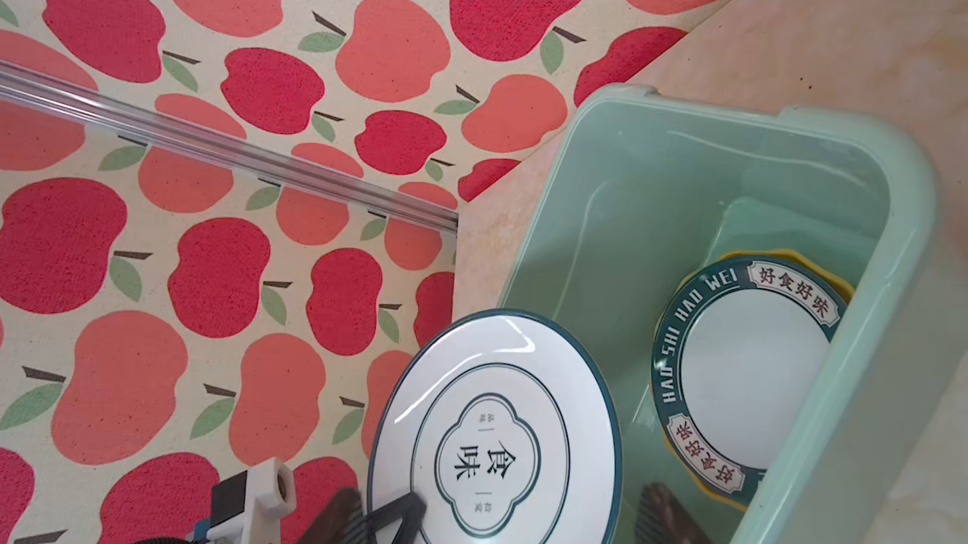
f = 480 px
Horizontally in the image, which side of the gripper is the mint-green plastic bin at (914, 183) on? right
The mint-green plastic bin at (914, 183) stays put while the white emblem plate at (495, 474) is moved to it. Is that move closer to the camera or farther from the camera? closer
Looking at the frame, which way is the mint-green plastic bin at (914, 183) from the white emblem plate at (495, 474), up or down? up
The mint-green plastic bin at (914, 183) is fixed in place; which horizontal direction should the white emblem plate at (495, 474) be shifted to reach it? right
